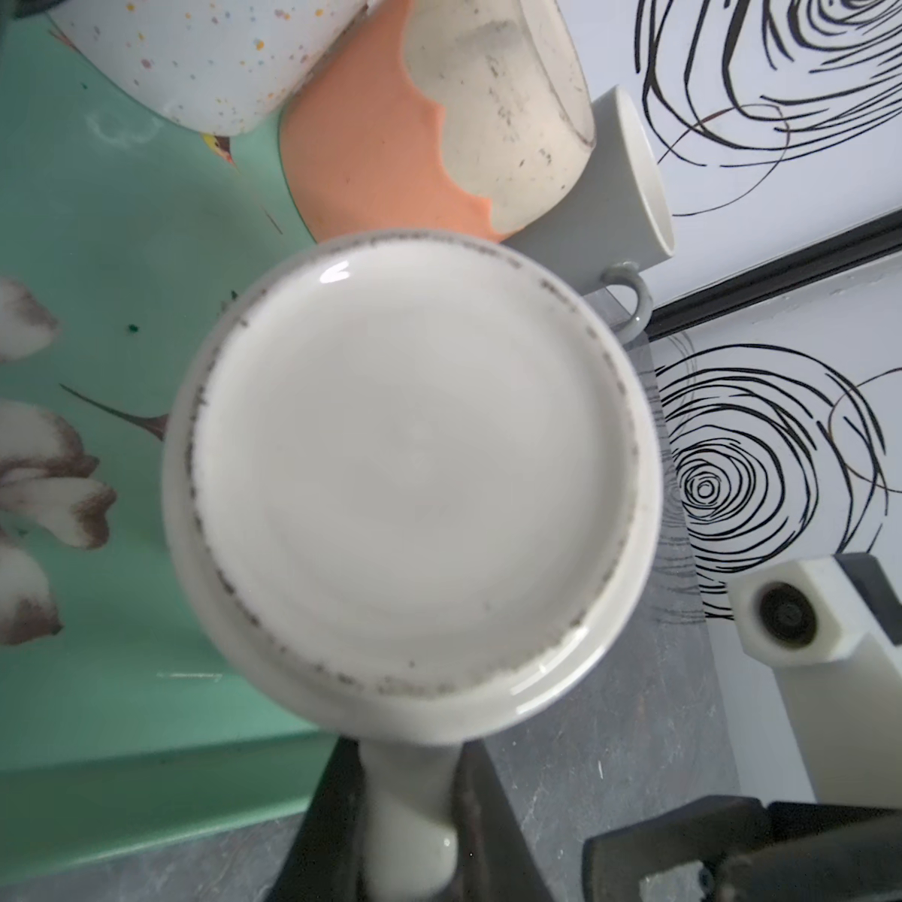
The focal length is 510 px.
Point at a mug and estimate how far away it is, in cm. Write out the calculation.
Location: (412, 486)
Edge pixels: (276, 268), (546, 705)
Span in the image = √((546 − 276)² + (705 − 268)²) = 514 px
Physical span ≈ 7.1 cm
Distance from the camera = focal length × physical span / span in the image = 510 × 7.1 / 514 = 7.0 cm
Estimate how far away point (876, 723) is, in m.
0.152
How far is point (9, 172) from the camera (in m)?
0.121
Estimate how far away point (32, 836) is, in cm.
9.2
